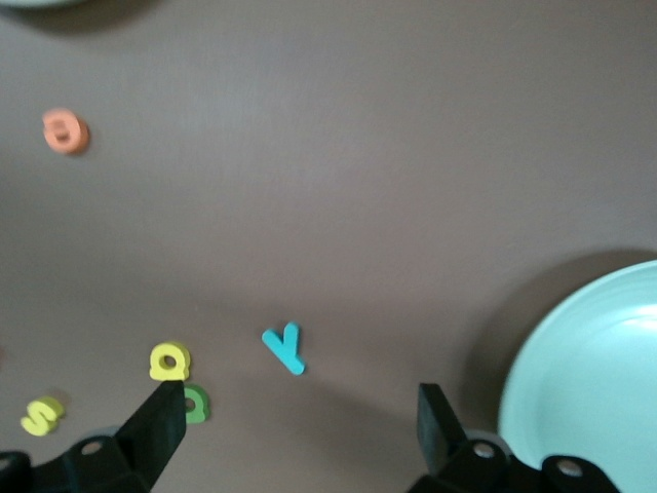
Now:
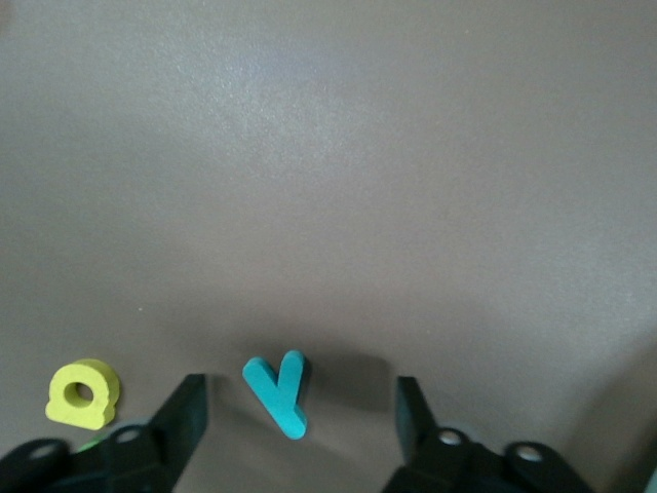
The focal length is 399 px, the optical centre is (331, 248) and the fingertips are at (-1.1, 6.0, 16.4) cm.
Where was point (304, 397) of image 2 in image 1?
[301, 349]
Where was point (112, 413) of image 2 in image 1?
[187, 372]
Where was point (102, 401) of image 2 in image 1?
[181, 364]
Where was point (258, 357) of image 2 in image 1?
[270, 329]
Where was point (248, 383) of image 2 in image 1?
[266, 344]
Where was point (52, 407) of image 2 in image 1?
[153, 371]
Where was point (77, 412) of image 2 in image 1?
[168, 373]
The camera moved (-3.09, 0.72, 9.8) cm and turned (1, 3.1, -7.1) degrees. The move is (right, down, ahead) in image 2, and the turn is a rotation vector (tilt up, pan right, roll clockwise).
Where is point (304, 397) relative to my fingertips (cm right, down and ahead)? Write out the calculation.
Same point in image 1: (301, 349)
Lens distortion: small
Without the rotation = (301, 349) rotated by (-1, -3.1, 7.1) degrees = (266, 351)
Shift in y = 351 − 397 = -46 px
Pixels from centre = 351 − 248 = 103 px
Depth = (focal length × move down − pixels from centre × move ahead) / shift = (399 × 0.72 − 103 × 9.8) / (-46) = (287.28 − 1009.4) / (-46) = -722.12 / (-46) = 15.7 cm
Right of the camera = (x − centre x) × depth / focal length = (304 − 331) × 15.7 / 399 = -1.1 cm
Down from the camera = (y − centre y) × depth / focal length = (397 − 248) × 15.7 / 399 = 5.9 cm
From the fingertips = (right, down, depth) − fingertips = (-1.1, 5.9, 15.7) − (-1.1, 6.0, 16.4) = (0.0, -0.1, -0.7) cm
Would closing now pinch that exact spot? yes
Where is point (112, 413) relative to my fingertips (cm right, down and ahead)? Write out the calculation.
Same point in image 1: (187, 372)
Lens distortion: small
Without the rotation = (187, 372) rotated by (-1, -3.1, 7.1) degrees = (146, 362)
Shift in y = 362 − 413 = -51 px
Pixels from centre = 362 − 248 = 114 px
Depth = (focal length × move down − pixels from centre × move ahead) / shift = (399 × 0.72 − 114 × 9.8) / (-51) = (287.28 − 1117.2) / (-51) = -829.92 / (-51) = 16.3 cm
Right of the camera ≈ -9.1 cm
Down from the camera ≈ 6.8 cm
From the fingertips = (right, down, depth) − fingertips = (-9.1, 6.8, 16.3) − (-1.1, 6.0, 16.4) = (-8.0, 0.8, -0.1) cm
Would closing now pinch that exact spot? no
